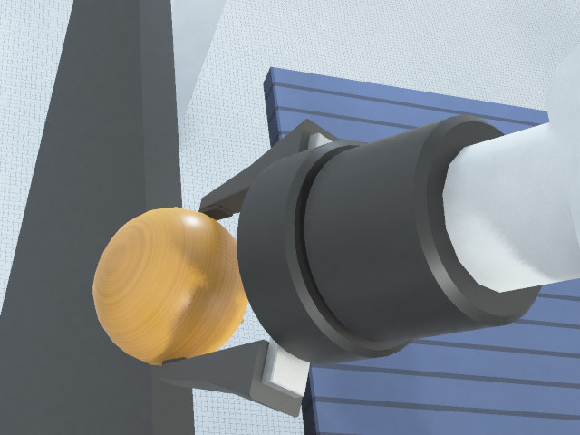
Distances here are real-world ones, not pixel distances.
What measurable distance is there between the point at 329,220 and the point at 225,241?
10.8 cm

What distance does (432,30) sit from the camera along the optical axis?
2.525 meters

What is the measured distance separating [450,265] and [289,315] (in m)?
0.070

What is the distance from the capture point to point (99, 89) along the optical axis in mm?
843

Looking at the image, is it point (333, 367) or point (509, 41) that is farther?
point (509, 41)

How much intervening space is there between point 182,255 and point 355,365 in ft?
1.600

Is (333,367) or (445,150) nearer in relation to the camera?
(445,150)

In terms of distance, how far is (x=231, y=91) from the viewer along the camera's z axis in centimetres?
221.5

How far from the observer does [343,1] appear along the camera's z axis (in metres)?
2.490

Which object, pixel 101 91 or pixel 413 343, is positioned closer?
pixel 101 91

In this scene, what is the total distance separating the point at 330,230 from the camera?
0.408 m

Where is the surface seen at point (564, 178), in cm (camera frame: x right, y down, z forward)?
(8.3, -1.2, 35.4)

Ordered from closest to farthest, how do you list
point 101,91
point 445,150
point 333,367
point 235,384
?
point 445,150, point 235,384, point 101,91, point 333,367

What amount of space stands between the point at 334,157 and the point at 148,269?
104mm

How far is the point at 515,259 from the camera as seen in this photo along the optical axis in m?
0.375

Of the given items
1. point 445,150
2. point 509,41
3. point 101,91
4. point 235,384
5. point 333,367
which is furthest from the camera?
point 509,41

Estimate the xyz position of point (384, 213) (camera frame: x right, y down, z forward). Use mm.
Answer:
(31, -1, 390)

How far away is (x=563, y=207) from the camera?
354 millimetres

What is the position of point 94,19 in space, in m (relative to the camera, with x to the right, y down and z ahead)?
(-0.152, -0.154, 0.913)

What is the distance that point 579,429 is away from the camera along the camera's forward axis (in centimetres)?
99.0

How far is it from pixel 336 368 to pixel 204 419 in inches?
33.35

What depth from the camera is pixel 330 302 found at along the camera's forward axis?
41.6 centimetres

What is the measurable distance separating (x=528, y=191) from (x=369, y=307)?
0.075 metres
